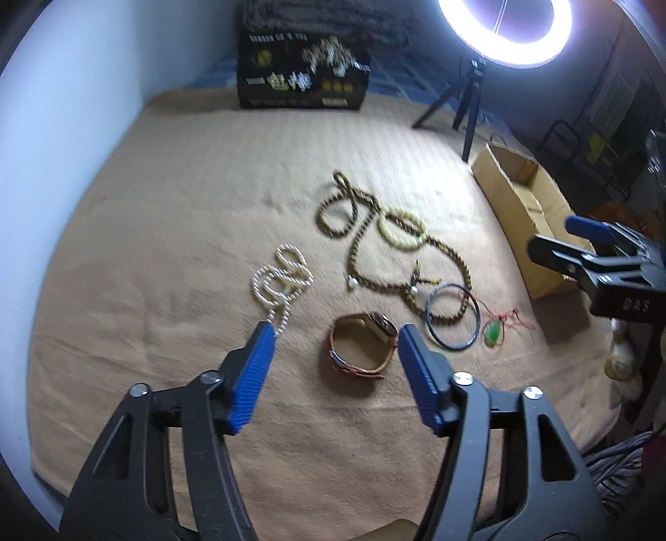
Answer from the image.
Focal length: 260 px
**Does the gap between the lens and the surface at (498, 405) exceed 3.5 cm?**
Yes

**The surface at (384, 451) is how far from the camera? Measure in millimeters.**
The depth is 169 mm.

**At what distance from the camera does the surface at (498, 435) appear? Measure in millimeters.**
It's roughly 175 mm from the lens.

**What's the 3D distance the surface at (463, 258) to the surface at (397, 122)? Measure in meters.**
It's about 0.315 m.

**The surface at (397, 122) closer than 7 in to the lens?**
No

